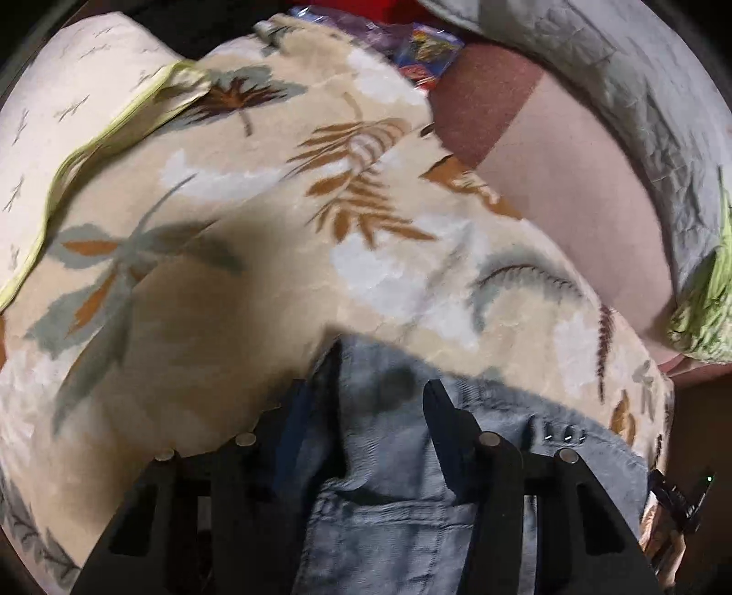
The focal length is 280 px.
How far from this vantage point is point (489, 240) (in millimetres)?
227

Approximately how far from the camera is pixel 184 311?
9.6 cm

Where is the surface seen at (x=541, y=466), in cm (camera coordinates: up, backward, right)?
(-4.5, -6.3, 5.3)

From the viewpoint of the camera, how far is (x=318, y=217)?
0.167m

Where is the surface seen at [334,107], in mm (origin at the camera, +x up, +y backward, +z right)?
(186, -202, -28)

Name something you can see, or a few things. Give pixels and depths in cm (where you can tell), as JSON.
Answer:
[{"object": "cream leaf-print blanket", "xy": [256, 256], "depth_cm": 12.6}, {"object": "grey quilt", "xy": [618, 78]}]

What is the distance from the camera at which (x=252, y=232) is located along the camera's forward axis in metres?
0.122

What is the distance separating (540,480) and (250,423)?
0.114m

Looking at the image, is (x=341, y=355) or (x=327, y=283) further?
(x=327, y=283)

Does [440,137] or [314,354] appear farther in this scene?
[440,137]

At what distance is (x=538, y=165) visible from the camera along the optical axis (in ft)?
0.840

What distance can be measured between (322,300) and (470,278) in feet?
0.375

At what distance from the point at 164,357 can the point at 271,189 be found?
0.328 ft

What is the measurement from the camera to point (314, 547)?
3.39 inches

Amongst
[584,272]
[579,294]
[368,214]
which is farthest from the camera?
[584,272]

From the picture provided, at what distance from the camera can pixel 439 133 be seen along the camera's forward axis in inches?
11.09

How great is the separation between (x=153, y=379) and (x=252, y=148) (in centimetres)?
16.8

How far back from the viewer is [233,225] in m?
0.116
